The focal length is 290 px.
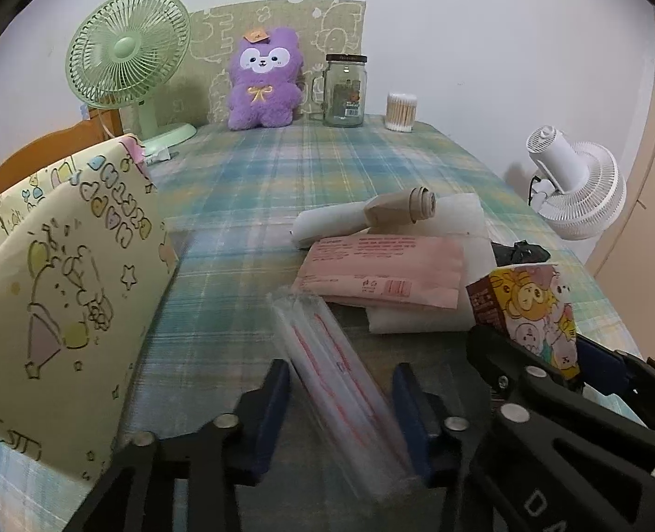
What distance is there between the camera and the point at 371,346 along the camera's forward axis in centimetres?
13.9

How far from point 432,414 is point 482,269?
86 millimetres

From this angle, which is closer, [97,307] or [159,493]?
[159,493]

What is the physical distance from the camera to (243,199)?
0.255 m

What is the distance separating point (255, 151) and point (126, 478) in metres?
0.388

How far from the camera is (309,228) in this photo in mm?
184

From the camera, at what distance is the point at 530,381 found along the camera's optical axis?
0.059m

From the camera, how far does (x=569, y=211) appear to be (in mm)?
470

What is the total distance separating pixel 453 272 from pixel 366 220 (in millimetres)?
57

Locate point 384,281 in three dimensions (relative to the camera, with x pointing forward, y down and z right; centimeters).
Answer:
(13.5, 0.7, 2.7)

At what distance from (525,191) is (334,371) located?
881mm

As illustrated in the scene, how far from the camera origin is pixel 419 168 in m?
0.329

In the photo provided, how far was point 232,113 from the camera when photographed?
0.457 m

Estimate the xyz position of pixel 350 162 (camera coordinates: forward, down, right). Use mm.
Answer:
(331, -126, 27)

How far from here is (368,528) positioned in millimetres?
73

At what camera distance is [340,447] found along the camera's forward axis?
0.327 feet

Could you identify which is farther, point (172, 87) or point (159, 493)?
point (172, 87)

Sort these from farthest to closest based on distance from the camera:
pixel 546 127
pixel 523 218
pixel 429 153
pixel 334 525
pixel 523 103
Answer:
pixel 523 103, pixel 546 127, pixel 429 153, pixel 523 218, pixel 334 525

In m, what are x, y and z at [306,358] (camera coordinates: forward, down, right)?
(0.120, 0.040, -0.009)

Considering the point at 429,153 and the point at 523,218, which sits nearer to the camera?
the point at 523,218

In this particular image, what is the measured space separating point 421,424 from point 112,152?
0.169 metres

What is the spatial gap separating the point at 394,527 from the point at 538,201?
72.2 cm

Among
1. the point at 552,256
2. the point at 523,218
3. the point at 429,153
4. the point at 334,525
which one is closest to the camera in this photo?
the point at 334,525
